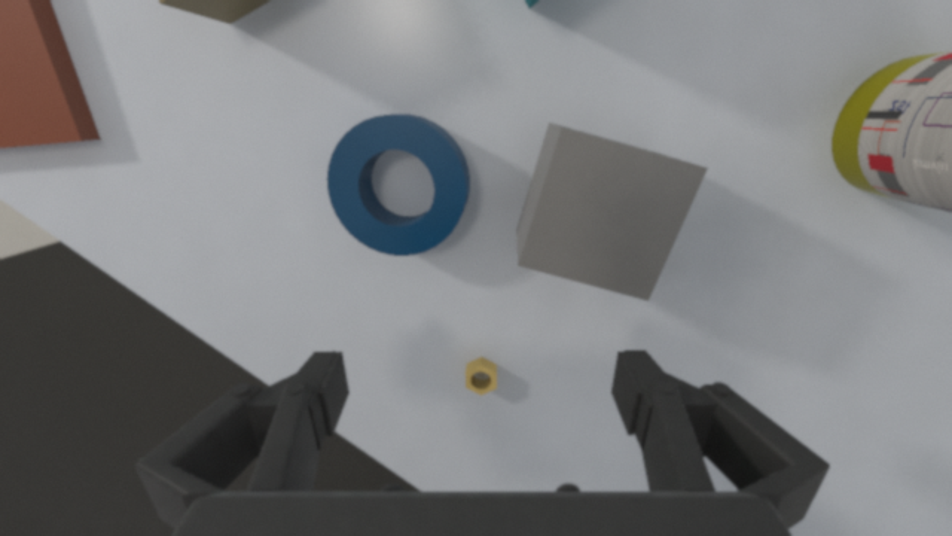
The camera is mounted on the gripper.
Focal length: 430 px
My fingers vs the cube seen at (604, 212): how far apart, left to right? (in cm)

4.2 cm to the right

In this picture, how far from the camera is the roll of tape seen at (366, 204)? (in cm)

18.7 cm

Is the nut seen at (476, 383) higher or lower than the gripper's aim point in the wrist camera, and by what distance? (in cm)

6.1 cm down

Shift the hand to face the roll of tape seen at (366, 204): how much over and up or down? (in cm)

4.9 cm to the left / 3.6 cm up

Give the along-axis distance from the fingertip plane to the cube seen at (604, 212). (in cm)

2.7 cm

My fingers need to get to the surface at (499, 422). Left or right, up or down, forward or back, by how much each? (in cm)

1.1 cm to the right / 8.9 cm down / 6.5 cm forward

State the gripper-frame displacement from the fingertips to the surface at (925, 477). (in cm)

23.9 cm to the right / 10.8 cm down / 4.7 cm forward

